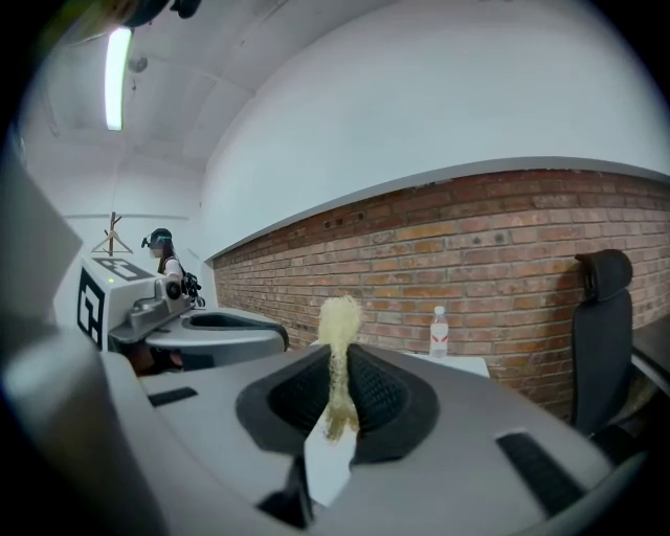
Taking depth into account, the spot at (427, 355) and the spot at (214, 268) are 278.3 centimeters apart.
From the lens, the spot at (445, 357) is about 51.4 centimeters away.
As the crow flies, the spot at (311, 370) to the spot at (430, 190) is 66.6 centimeters.
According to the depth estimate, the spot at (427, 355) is 55.7 centimeters from the camera.
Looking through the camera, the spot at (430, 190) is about 51.9 centimeters away.
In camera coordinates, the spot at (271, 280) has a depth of 112.0 centimeters.
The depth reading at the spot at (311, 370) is 7.7 centimeters.
